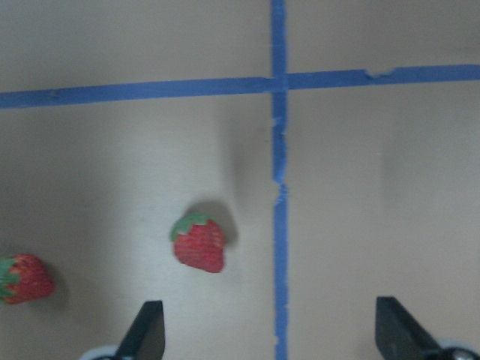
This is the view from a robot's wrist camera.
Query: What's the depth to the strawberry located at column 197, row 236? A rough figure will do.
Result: I'd say 20 centimetres.
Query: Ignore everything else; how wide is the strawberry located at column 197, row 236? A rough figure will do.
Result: Something like 3 centimetres.
